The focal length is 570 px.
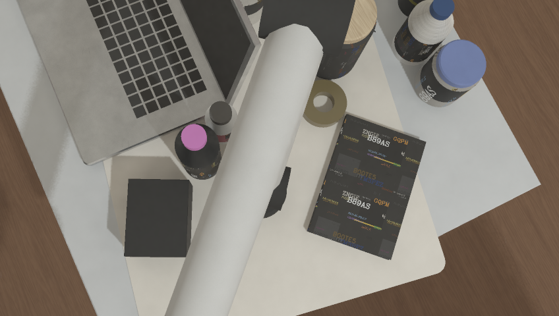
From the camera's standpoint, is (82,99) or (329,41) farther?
(82,99)

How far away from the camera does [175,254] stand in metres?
0.746

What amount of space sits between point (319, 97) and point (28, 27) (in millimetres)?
447

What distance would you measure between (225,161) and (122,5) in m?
0.540

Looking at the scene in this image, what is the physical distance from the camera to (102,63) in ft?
2.762

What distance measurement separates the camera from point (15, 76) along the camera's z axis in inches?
33.23

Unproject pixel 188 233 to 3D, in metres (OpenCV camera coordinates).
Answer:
(-0.124, 0.104, 0.779)

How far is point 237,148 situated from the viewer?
1.344ft

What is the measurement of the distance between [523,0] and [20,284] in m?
1.690

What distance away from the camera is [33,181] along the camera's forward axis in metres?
1.561

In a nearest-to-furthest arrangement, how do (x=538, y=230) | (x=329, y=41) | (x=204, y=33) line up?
(x=329, y=41) < (x=204, y=33) < (x=538, y=230)

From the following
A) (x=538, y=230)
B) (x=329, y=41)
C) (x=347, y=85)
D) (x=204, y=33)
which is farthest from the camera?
(x=538, y=230)

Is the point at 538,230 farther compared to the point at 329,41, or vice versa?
the point at 538,230

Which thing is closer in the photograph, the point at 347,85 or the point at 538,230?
the point at 347,85

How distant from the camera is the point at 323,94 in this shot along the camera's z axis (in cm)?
86.4

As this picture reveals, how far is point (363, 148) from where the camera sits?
84.4 centimetres

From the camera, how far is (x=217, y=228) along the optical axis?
406mm

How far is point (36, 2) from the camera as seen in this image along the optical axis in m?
0.852

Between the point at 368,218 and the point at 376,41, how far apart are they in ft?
0.921

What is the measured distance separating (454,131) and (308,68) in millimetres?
525

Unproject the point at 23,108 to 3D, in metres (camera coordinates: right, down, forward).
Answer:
(-0.377, -0.073, 0.836)

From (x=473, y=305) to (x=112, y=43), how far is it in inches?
48.30

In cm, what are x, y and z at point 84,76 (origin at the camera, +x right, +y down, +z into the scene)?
(-28.8, -12.0, 83.6)
